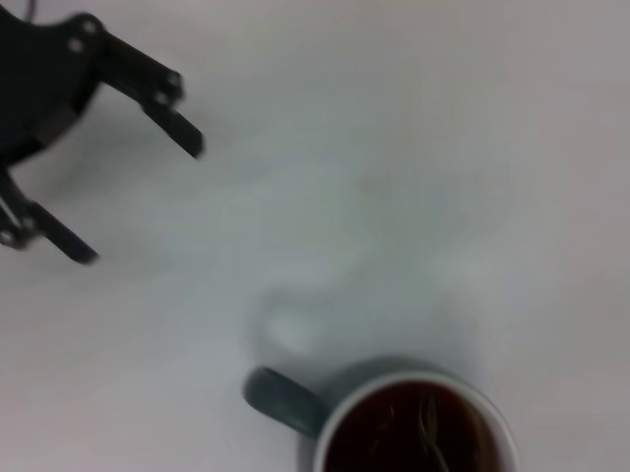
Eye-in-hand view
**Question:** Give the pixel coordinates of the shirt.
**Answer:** Not in this picture

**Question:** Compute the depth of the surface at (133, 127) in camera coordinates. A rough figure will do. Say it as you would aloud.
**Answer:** Three hundred forty-one millimetres

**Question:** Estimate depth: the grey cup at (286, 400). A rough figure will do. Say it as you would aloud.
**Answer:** Two hundred forty-four millimetres

